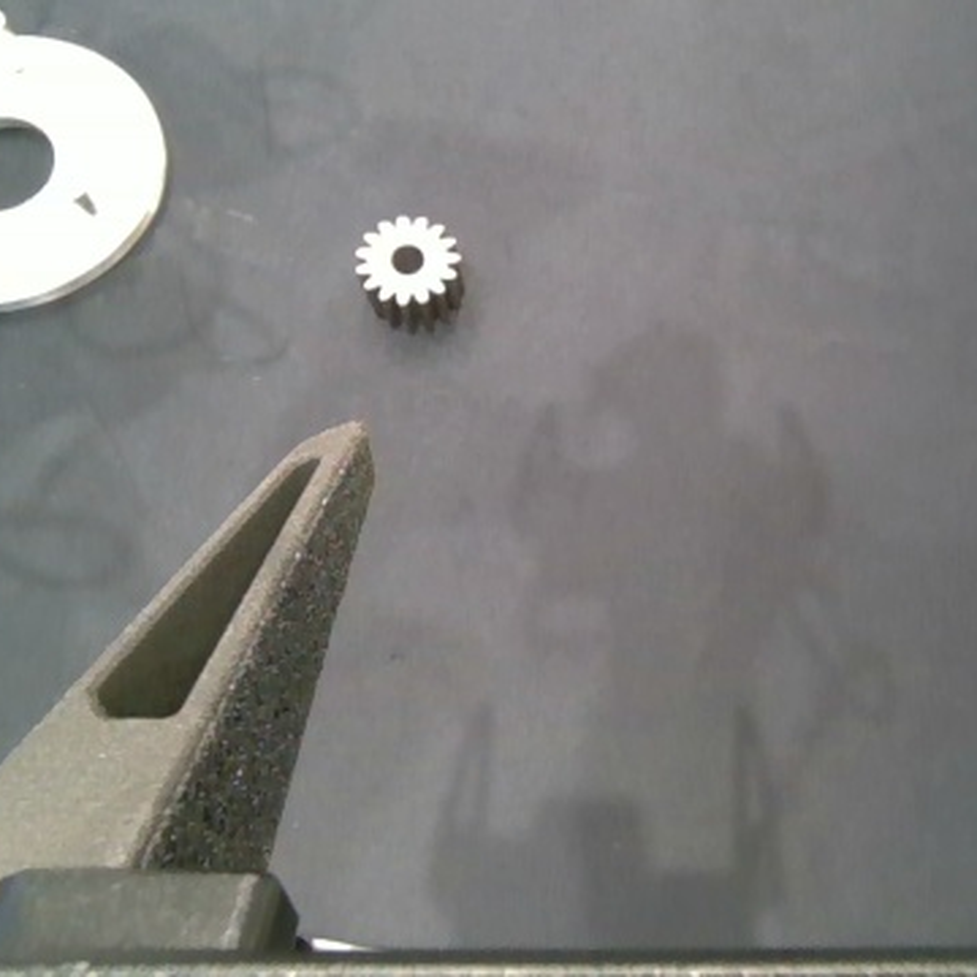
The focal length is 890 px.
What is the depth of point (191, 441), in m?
0.37
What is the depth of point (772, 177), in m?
0.42
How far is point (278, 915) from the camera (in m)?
0.07
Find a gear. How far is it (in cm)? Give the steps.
Pixel: (408, 259)
Opposite edges: (409, 218), (409, 327)
Size in the image = 327 - 218 = 109 px
Actual size ≈ 4.6 cm
Distance = focal length · actual size / size in the image = 890 · 4.6 / 109 = 37.6 cm
